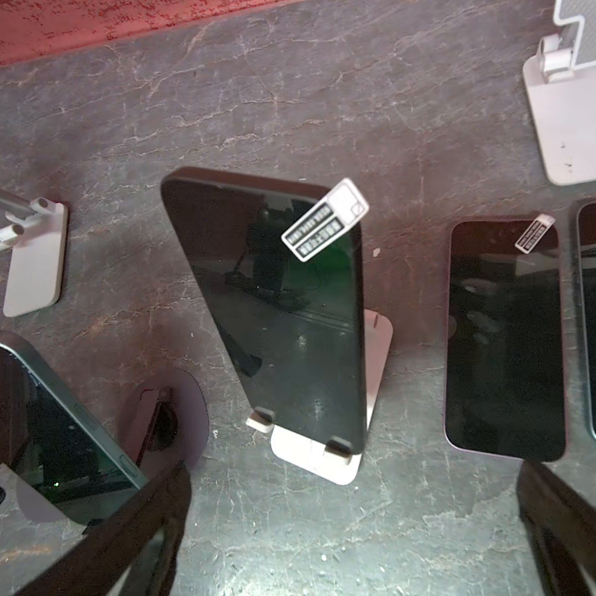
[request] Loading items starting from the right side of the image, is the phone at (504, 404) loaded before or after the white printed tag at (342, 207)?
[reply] before
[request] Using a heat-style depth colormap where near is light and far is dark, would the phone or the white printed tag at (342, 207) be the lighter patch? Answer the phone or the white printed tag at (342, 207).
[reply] the white printed tag
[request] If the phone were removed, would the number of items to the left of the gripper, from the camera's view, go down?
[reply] no
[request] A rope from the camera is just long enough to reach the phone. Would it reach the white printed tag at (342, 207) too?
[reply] yes
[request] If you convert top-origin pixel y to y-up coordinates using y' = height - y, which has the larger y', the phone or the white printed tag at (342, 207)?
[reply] the white printed tag
